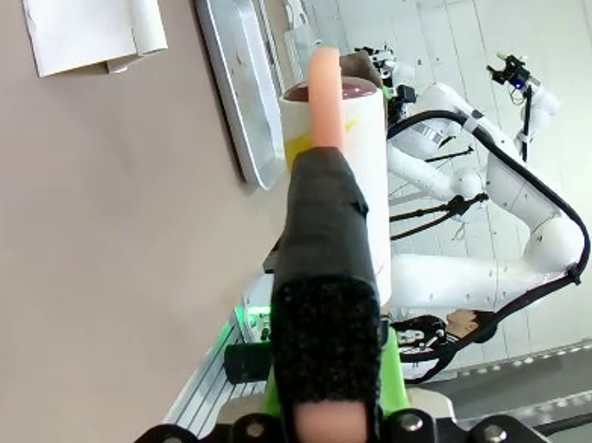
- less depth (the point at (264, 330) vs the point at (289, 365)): the point at (289, 365)
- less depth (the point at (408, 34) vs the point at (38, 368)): the point at (38, 368)
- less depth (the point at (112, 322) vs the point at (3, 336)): the point at (3, 336)
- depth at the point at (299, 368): 9.7 cm
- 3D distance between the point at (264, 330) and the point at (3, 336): 81.8 cm
